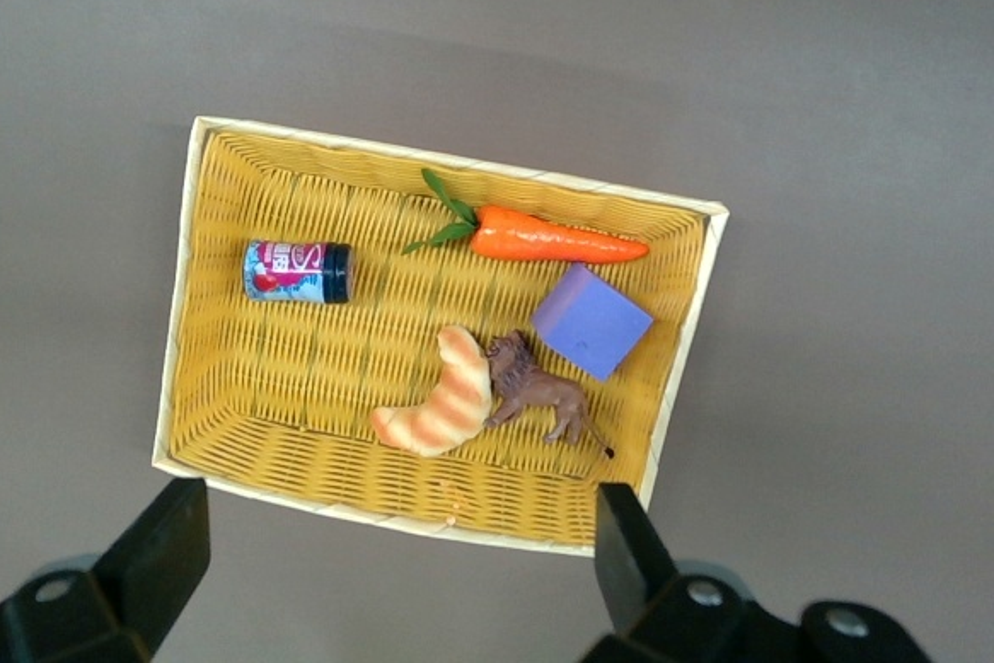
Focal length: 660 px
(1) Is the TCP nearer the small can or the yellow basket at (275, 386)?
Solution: The small can
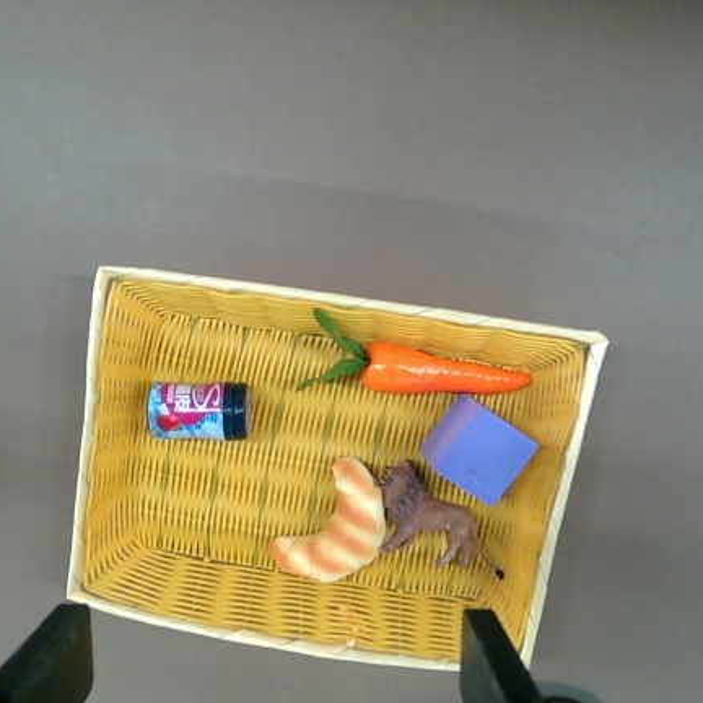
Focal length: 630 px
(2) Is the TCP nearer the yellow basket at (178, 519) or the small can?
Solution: The small can
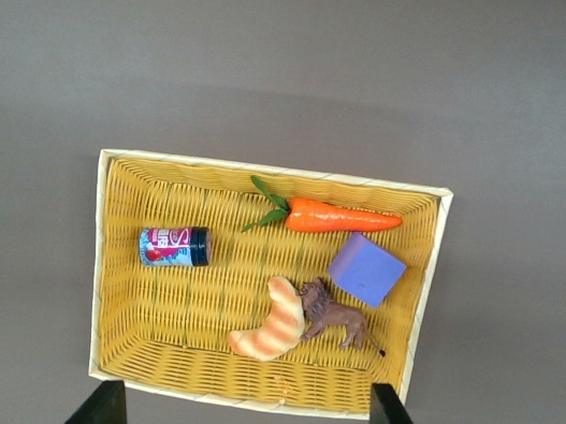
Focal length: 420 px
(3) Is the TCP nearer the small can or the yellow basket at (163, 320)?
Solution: The small can
